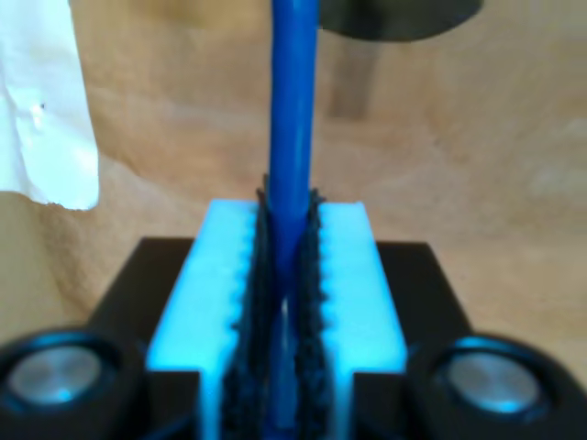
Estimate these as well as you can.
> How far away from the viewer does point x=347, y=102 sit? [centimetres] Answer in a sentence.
From where the picture was taken, point x=347, y=102 is about 17.6 cm away.
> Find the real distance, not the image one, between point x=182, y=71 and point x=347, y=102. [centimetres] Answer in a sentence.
Point x=182, y=71 and point x=347, y=102 sit about 5.5 cm from each other.
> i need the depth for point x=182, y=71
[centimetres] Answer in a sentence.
The estimated depth of point x=182, y=71 from the camera is 18.3 cm.
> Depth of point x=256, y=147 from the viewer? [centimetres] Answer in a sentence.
In this image, the depth of point x=256, y=147 is roughly 19.2 cm.
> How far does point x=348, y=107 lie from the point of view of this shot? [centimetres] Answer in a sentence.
The depth of point x=348, y=107 is 17.7 cm.
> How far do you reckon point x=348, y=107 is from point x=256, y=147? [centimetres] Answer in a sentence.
The straight-line distance between point x=348, y=107 and point x=256, y=147 is 3.5 cm.
